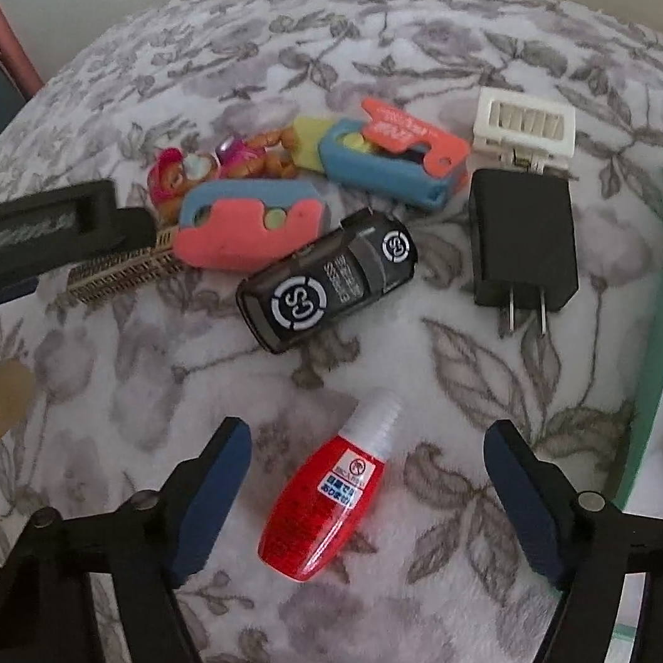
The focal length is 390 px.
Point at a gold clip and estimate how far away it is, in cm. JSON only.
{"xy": [126, 272], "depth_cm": 17.1}
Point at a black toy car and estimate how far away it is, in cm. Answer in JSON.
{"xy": [329, 279], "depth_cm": 13.2}
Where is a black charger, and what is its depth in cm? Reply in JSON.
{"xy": [524, 241], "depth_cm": 13.2}
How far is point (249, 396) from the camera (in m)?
0.151
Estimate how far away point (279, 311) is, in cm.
13.0
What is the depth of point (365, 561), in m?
0.121
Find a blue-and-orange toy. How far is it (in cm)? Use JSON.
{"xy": [398, 160], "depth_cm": 16.7}
